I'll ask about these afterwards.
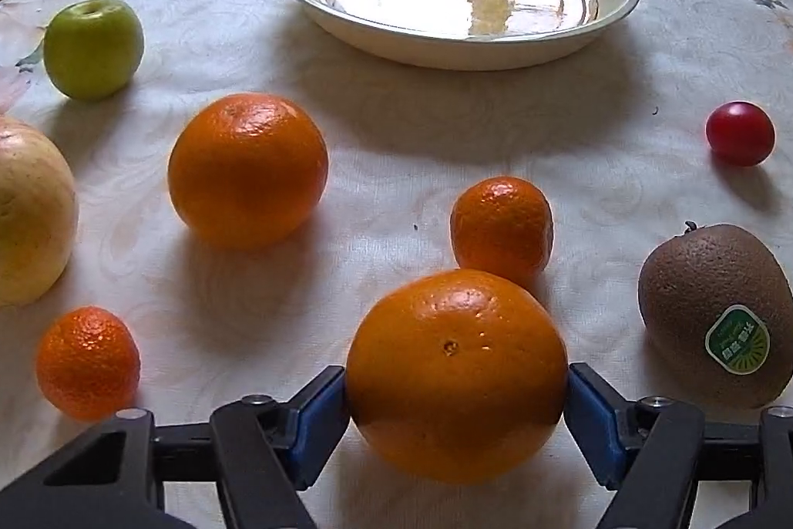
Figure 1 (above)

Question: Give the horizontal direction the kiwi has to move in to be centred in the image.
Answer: Left.

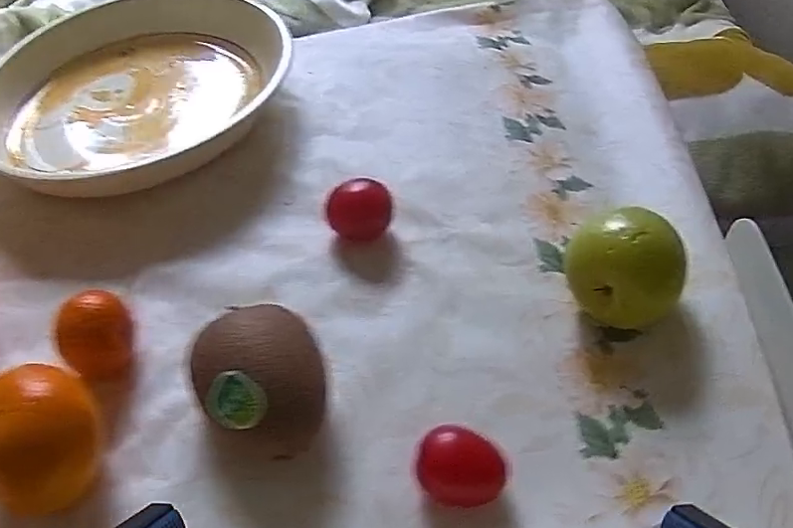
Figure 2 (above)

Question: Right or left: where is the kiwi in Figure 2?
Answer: Left.

